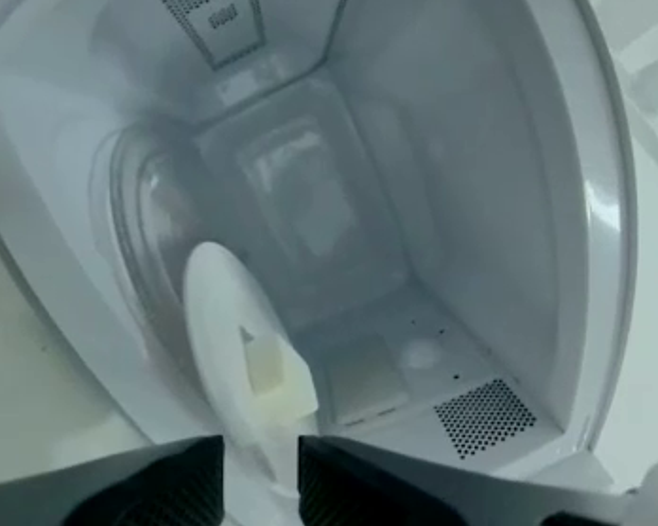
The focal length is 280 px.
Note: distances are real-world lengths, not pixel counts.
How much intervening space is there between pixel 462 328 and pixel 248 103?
28.8cm

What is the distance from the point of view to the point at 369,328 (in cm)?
29.6

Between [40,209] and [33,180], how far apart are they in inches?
0.42

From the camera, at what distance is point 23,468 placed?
1.83 inches

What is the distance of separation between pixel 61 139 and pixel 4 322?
3.06 inches

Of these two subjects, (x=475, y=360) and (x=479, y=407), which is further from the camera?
(x=475, y=360)

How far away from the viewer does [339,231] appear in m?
0.322

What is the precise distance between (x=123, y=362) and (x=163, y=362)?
0.60 inches

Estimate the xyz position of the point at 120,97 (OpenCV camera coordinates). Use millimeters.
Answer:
(-109, -97, 122)

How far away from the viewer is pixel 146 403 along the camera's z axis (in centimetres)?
8.7

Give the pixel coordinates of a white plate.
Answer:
(224,330)

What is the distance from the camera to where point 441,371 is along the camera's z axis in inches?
8.26

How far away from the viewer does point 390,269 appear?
34.1cm

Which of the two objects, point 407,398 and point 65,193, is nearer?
point 65,193

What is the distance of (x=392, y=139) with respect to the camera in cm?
24.4

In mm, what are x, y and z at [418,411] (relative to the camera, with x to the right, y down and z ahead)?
(66, 101, 186)

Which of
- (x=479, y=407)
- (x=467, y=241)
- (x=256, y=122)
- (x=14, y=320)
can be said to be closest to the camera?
(x=14, y=320)

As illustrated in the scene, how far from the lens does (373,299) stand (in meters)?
0.347
